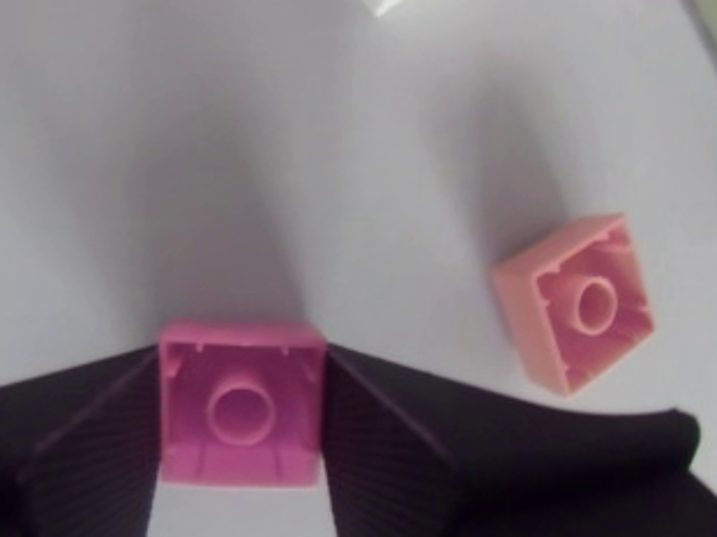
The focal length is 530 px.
**Question:** Where along the depth axis is the small pink square duplo brick near <240, 402>, counting from the camera, in millimetres? Roughly is fine.
**Answer:** 95mm

**Question:** Where along the depth axis is the surface at <681, 72>, counting from the camera, in millimetres? Roughly is fine.
**Answer:** 144mm

**Question:** Where along the depth axis is the salmon square brick near <582, 300>, counting from the camera, in millimetres? Roughly is fine.
**Answer:** 117mm

**Question:** Where along the depth axis is the surface at <111, 24>, counting from the camera, in millimetres? Roughly is fine.
**Answer:** 107mm

**Question:** Where along the depth axis is the surface at <658, 231>, counting from the camera, in millimetres? Roughly is fine.
**Answer:** 142mm

